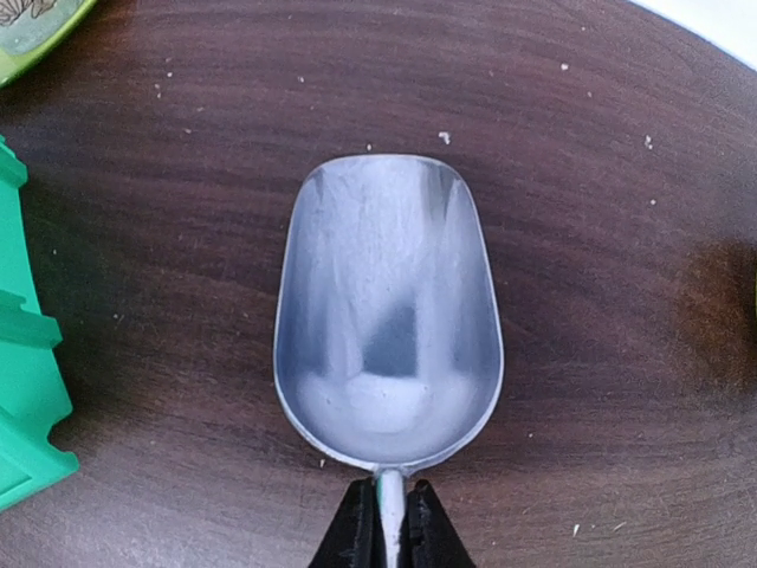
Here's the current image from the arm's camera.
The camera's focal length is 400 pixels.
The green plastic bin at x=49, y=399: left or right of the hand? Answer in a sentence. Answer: The lateral correction needed for the green plastic bin is to the left.
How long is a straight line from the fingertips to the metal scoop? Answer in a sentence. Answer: The gap from the gripper tips to the metal scoop is around 4.1 cm.
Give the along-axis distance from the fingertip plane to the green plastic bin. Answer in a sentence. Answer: The approach-axis offset between the TCP and the green plastic bin is 2.0 cm.
